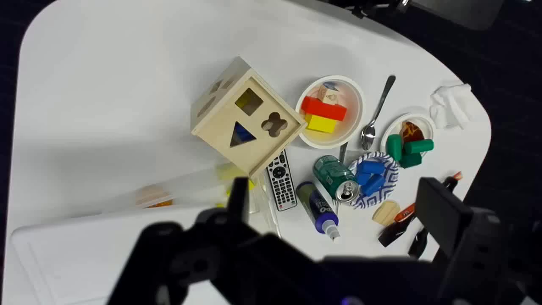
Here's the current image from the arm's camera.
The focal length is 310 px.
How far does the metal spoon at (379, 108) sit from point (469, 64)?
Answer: 125.8 cm.
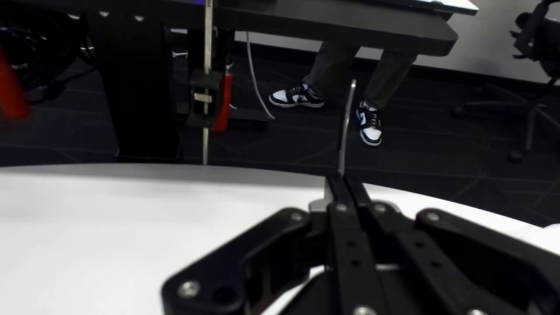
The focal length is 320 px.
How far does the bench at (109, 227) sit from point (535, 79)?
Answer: 284.4 cm.
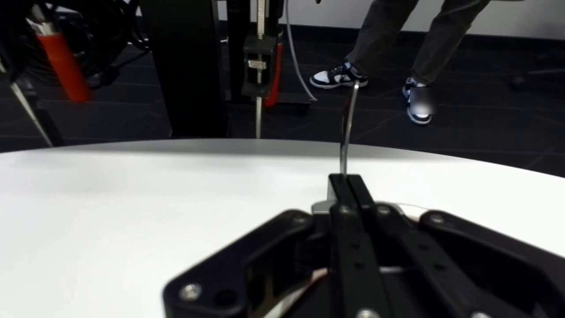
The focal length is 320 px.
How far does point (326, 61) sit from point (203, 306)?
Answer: 170.6 cm.
